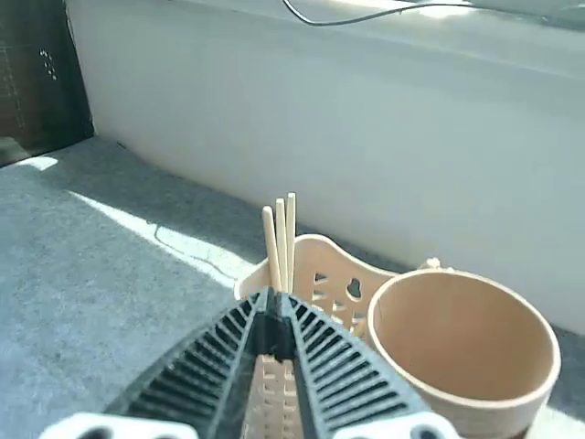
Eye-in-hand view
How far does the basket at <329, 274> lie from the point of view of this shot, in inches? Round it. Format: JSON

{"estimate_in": 10}

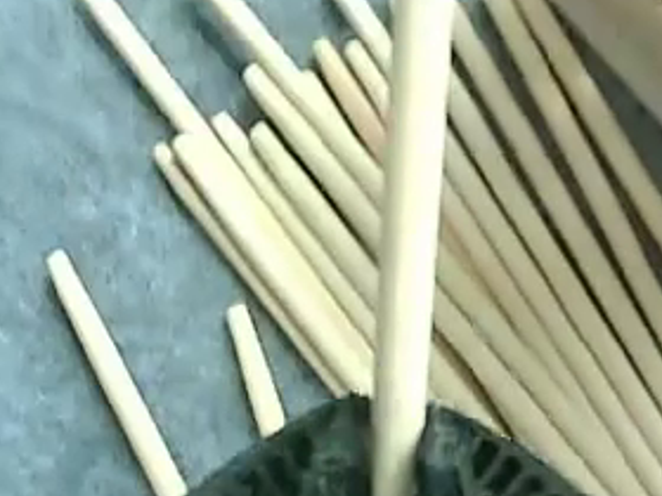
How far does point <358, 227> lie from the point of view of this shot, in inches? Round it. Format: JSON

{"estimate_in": 9}

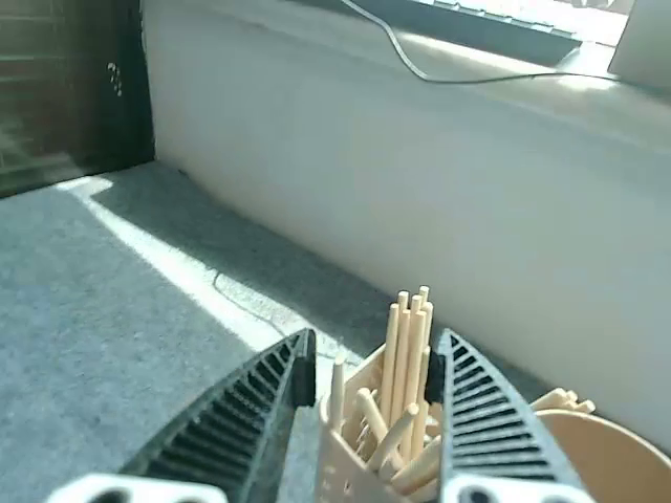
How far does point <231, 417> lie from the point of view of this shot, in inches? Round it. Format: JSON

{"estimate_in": 4}

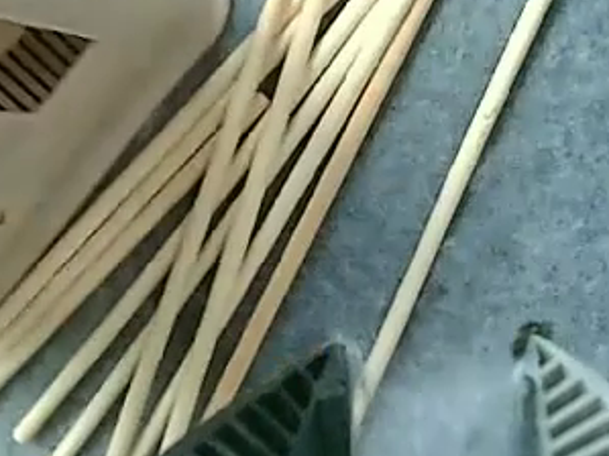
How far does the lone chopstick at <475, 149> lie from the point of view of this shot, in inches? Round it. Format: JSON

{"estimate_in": 9}

